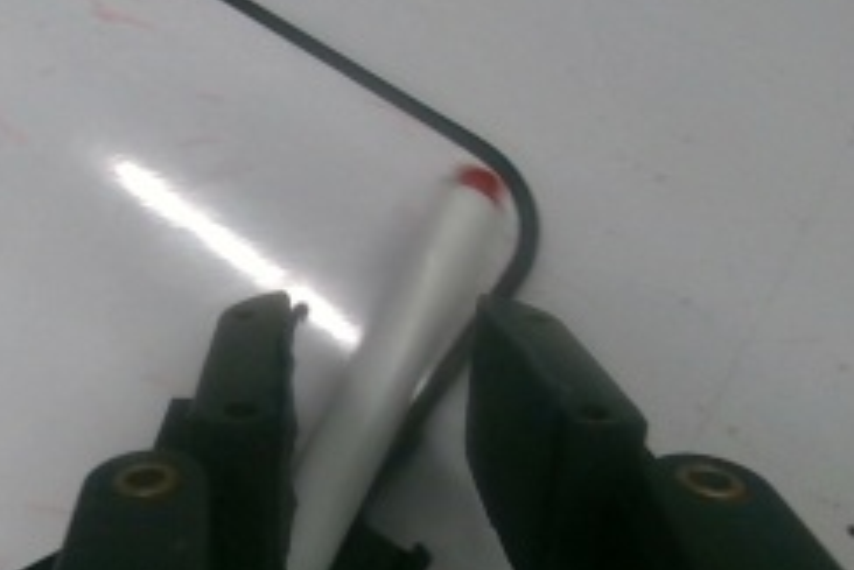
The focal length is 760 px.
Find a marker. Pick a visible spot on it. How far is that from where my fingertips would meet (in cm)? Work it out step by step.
Where the fingertips would meet: at (380, 397), depth ≈ 11.2 cm
Marker: at (421, 312), depth ≈ 11.9 cm
Ahead = object depth - fingertip depth = 11.9 - 11.2 = 0.7 cm
Right of the fingertips ≈ 0.7 cm
Down from the fingertips ≈ -1.3 cm
Straight-line distance = √(ahead² + right² + down²) = √(0.7² + 0.7² + (-1.3)²) = 1.6 cm
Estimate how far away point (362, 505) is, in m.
0.110
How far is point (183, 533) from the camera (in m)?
0.063
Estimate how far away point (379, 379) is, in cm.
11.3
